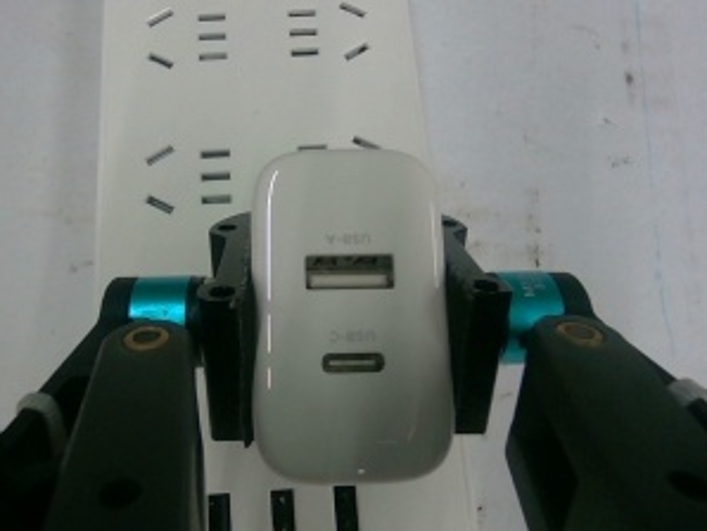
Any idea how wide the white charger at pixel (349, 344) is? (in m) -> 0.034 m.
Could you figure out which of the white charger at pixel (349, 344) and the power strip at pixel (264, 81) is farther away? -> The power strip.
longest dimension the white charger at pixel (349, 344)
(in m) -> 0.062 m.
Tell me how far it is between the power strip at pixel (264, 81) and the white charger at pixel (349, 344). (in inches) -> 3.2 in.
